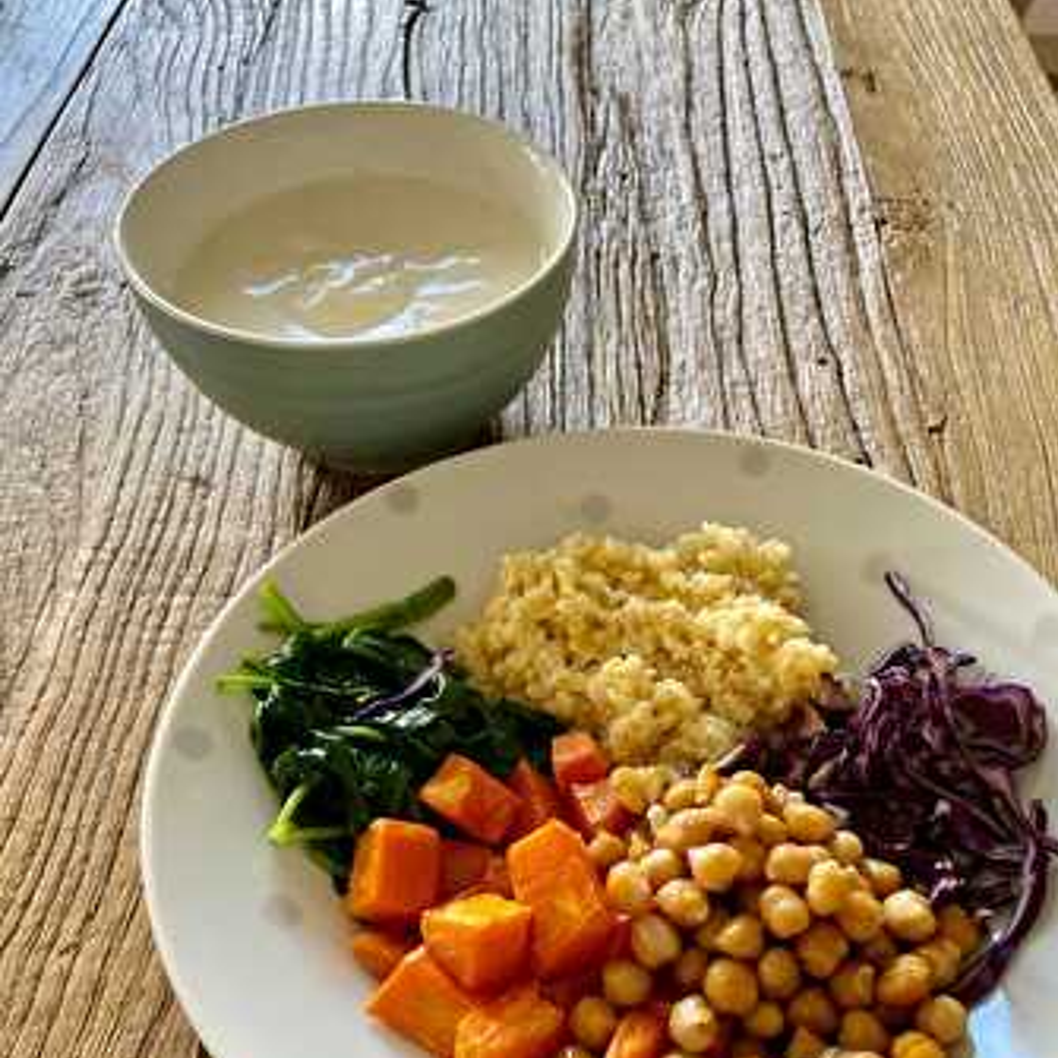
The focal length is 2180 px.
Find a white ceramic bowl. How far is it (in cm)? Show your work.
Position in the image: (361, 367)
Edge pixels: (118, 244), (560, 311)
Size in the image = sqrt((560 - 118)^2 + (311 - 244)^2) = 447 px
Real size ≈ 13.4 cm
Depth = focal length * real size / size in the image = 2180 * 13.4 / 447 = 65.4 cm
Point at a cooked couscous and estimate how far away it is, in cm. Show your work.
Position in the image: (652, 639)
Edge pixels: (459, 633), (832, 652)
Size in the image = sqrt((832 - 459)^2 + (652 - 633)^2) = 373 px
Real size ≈ 10.5 cm
Depth = focal length * real size / size in the image = 2180 * 10.5 / 373 = 61.4 cm
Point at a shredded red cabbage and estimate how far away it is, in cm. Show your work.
Position in the image: (933, 784)
Edge pixels: (863, 680), (1034, 923)
Size in the image = sqrt((1034 - 863)^2 + (923 - 680)^2) = 297 px
Real size ≈ 8.1 cm
Depth = focal length * real size / size in the image = 2180 * 8.1 / 297 = 59.5 cm
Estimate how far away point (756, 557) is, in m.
0.631
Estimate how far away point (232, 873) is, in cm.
55.7
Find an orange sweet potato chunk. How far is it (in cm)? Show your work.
Position in the image: (560, 901)
Edge pixels: (541, 829), (579, 967)
Size in the image = sqrt((579 - 541)^2 + (967 - 829)^2) = 143 px
Real size ≈ 3.7 cm
Depth = focal length * real size / size in the image = 2180 * 3.7 / 143 = 56.4 cm
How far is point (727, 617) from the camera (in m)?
0.611
